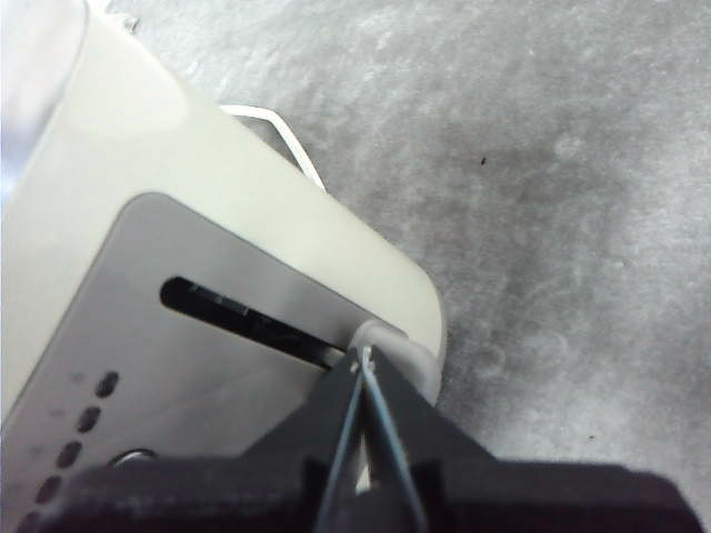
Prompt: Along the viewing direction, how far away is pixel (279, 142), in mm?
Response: About 372 millimetres.

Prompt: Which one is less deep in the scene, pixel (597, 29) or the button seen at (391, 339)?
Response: The button seen at (391, 339).

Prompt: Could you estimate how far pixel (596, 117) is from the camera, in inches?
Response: About 8.8 inches.

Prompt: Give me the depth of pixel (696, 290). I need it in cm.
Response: About 17.5 centimetres.

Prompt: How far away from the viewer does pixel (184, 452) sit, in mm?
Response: About 117 millimetres.

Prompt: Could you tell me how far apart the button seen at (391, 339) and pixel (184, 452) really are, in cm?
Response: About 6.6 centimetres.

